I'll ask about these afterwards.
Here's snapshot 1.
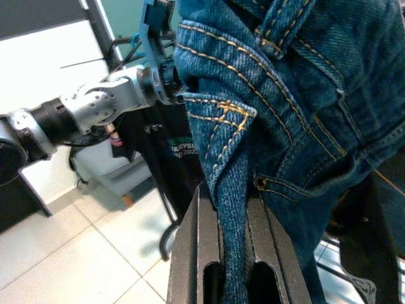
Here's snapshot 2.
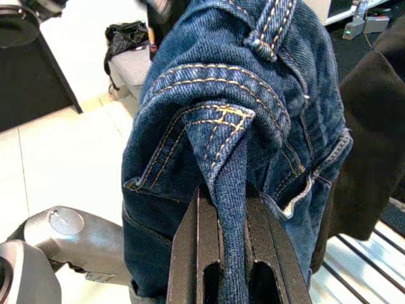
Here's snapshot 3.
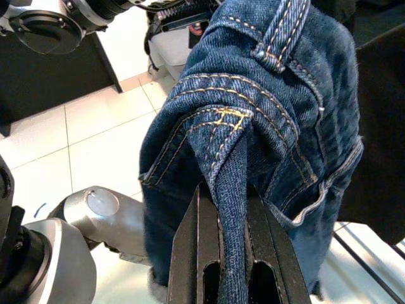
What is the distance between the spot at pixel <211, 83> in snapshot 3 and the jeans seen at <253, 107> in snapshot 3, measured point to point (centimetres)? 1.7 centimetres.
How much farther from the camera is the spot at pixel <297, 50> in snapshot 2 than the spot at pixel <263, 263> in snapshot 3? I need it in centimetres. 4.3 centimetres.
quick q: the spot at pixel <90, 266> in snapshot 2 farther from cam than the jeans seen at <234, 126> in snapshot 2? Yes.
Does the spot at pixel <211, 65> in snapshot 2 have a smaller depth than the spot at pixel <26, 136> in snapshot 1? Yes.
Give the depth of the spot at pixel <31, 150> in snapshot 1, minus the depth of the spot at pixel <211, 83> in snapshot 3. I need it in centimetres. 21.3 centimetres.
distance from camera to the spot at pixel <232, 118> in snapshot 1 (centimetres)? 8.1 centimetres.
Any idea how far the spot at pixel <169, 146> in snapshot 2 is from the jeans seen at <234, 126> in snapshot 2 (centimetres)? 3.1 centimetres.
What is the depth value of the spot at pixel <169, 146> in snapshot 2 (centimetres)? 9.9 centimetres.
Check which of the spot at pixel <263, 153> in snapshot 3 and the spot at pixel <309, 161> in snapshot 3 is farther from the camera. The spot at pixel <309, 161> in snapshot 3.
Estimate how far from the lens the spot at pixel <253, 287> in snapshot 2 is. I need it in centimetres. 6.8 centimetres.
